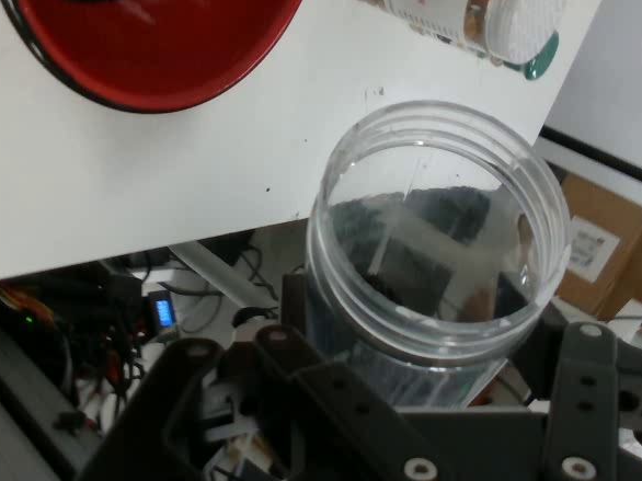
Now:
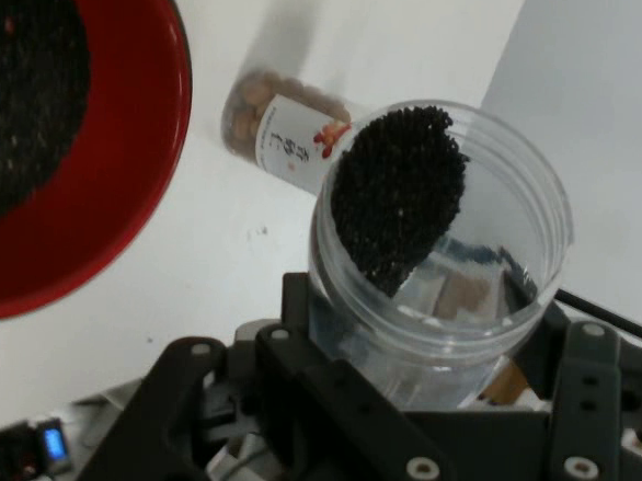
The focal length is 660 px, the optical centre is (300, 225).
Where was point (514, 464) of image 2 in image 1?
on the gripper
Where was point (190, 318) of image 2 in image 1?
[304, 174]
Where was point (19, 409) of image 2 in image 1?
[151, 237]
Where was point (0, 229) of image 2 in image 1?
[143, 34]
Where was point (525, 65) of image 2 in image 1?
out of view
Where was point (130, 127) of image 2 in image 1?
out of view
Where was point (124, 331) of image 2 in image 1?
[245, 176]
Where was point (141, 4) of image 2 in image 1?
out of view
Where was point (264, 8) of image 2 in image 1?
out of view
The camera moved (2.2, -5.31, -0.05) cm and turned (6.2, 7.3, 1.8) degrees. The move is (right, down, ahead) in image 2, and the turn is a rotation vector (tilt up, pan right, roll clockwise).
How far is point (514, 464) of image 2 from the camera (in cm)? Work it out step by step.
In image 1: it moves with the camera, so can't triangulate
Depth ~ 10.6 cm
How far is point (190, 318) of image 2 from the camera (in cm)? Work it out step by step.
In image 1: (304, 174)
Lens distortion: small
Without the rotation = (304, 174) rotated by (-6.2, -7.3, -1.8) degrees = (219, 247)
Shift in y = 247 - 318 = -71 px
Pixels from centre = 247 - 225 = 22 px
Depth = (focal length * move down - pixels from centre * move ahead) / shift = (660 * (-5.31) - 22 * (-0.05)) / (-71) = (-3504.6 - (-1.1)) / (-71) = -3503.5 / (-71) = 49.3 cm
